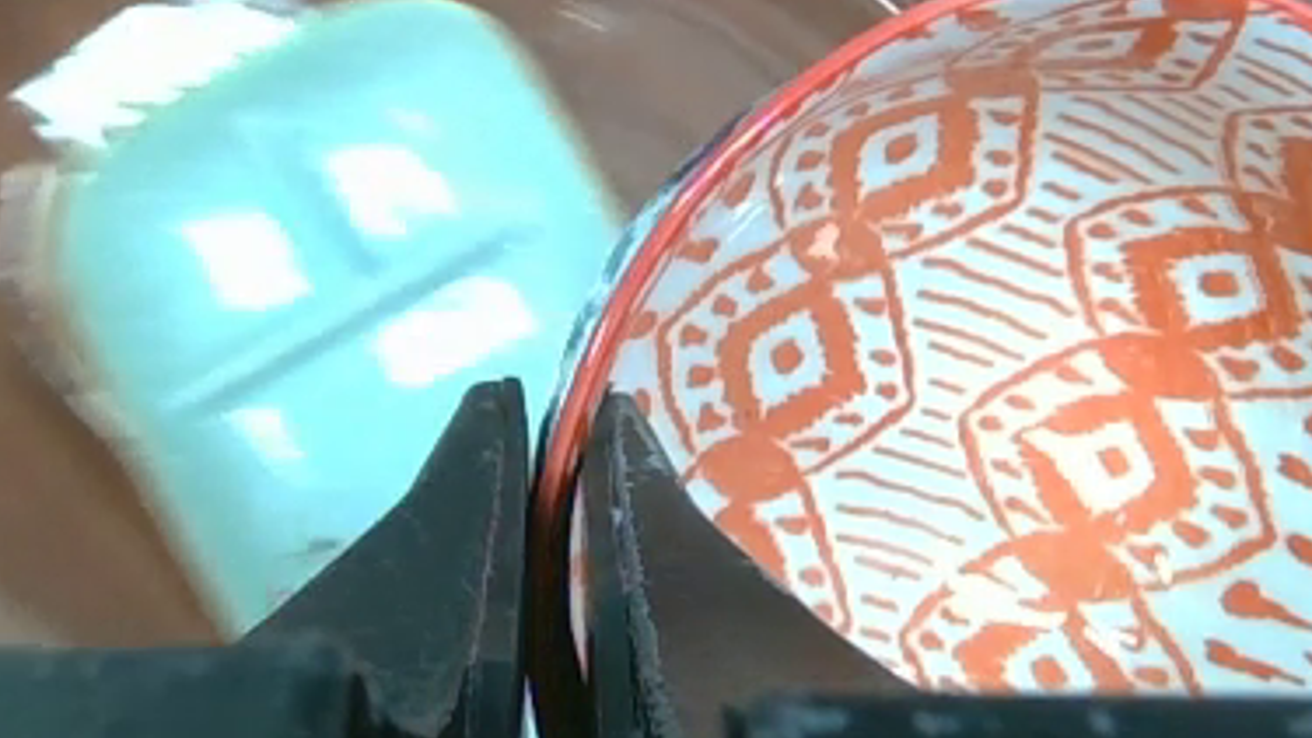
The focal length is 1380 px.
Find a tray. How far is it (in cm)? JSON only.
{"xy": [320, 281], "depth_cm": 36.7}
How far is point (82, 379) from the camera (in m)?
0.37
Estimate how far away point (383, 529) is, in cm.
10.0
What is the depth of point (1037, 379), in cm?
18.5
